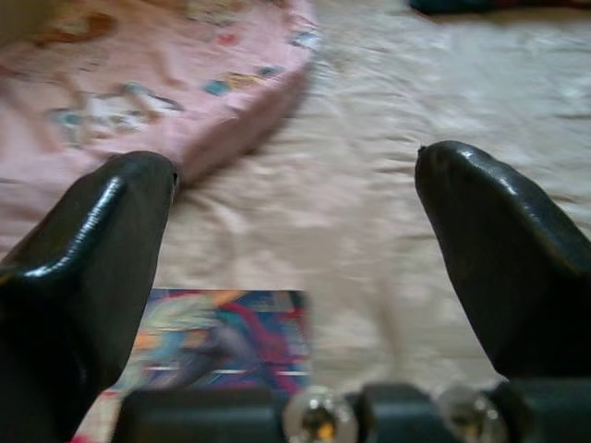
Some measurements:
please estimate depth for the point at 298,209 453 mm
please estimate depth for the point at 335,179 493 mm
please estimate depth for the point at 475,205 74 mm
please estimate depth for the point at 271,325 326 mm
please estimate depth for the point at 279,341 317 mm
